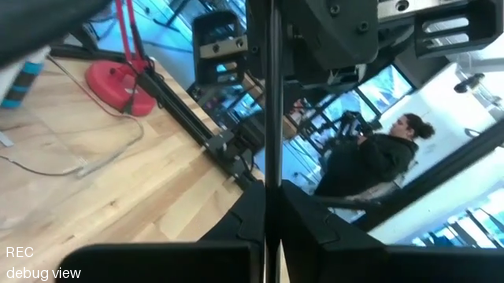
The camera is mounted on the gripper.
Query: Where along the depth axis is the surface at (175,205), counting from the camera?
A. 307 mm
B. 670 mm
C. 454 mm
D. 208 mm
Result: C
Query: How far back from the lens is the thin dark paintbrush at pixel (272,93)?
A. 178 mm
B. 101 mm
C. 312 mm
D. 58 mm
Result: B
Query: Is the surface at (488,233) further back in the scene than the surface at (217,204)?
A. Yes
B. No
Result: A
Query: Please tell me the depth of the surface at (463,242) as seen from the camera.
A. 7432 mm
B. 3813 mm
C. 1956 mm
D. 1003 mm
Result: B
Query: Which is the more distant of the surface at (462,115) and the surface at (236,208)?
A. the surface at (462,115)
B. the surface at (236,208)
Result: A
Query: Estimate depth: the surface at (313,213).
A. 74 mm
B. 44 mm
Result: A
